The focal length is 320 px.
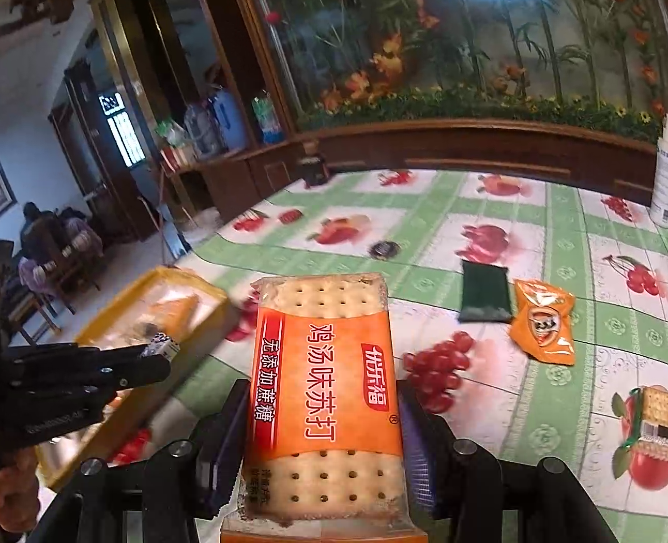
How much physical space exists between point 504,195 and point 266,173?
51.50 inches

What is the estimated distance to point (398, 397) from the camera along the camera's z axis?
103 millimetres

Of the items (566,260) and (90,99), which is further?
(90,99)

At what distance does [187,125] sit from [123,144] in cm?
367.7

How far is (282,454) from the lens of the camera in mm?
88

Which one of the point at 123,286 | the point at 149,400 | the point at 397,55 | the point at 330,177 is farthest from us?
the point at 123,286

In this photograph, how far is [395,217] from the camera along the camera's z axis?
0.448m

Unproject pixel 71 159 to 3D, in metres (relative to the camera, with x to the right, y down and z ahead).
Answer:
(-3.736, -1.774, 3.233)

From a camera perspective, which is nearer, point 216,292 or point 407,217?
point 216,292

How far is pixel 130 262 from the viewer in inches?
113.29

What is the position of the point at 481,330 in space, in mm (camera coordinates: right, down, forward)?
(125, 47, 246)

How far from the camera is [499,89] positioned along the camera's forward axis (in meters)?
0.927

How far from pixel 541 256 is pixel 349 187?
0.381m

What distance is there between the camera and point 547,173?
938 millimetres

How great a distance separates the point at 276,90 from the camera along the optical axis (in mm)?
1326

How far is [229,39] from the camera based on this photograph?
1.268m

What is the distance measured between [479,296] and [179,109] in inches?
91.95

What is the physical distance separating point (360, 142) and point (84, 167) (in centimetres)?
431.7

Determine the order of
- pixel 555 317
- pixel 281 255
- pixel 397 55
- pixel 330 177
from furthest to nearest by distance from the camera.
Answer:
pixel 397 55
pixel 330 177
pixel 281 255
pixel 555 317

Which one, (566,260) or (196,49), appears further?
(196,49)

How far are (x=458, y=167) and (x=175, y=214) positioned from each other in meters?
2.106

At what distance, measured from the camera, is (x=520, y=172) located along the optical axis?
993mm

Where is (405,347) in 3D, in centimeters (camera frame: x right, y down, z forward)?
(6.0, 6.2, 25.4)
